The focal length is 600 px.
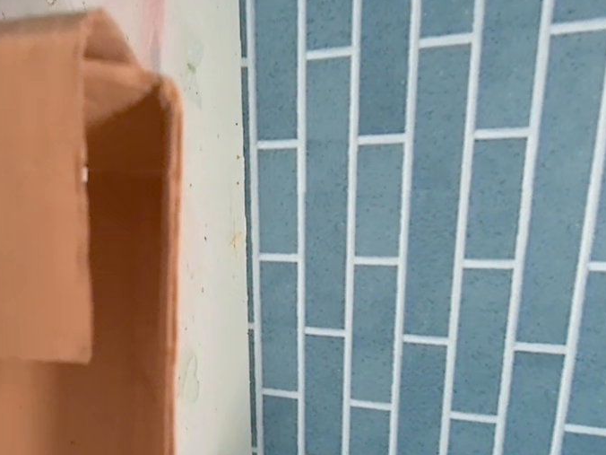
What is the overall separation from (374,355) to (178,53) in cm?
30.8

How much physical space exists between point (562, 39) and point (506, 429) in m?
0.29

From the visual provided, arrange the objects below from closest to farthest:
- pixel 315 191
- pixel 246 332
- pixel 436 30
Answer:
pixel 436 30 → pixel 315 191 → pixel 246 332

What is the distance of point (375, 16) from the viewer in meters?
0.52

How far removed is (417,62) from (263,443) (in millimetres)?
351

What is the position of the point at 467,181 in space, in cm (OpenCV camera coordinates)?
(11.9, -2.9, 52.8)

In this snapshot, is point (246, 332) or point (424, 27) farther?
point (246, 332)

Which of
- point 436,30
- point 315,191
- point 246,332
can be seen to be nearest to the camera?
point 436,30

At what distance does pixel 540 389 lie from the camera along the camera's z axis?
551 mm

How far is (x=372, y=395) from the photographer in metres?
0.57

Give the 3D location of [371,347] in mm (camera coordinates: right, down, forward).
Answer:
(56, 103, 566)

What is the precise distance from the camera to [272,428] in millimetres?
600

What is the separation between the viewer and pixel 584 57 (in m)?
0.50

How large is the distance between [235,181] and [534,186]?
223 millimetres

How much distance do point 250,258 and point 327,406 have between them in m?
0.15

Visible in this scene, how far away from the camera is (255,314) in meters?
0.58

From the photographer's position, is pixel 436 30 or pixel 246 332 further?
pixel 246 332

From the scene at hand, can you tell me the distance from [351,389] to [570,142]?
248 millimetres

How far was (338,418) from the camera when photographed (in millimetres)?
586

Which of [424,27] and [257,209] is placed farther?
[257,209]

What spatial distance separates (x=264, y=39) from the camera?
1.751 feet

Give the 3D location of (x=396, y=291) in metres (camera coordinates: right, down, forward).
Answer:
(0.074, 0.054, 0.554)

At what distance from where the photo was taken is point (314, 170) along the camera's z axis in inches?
21.47
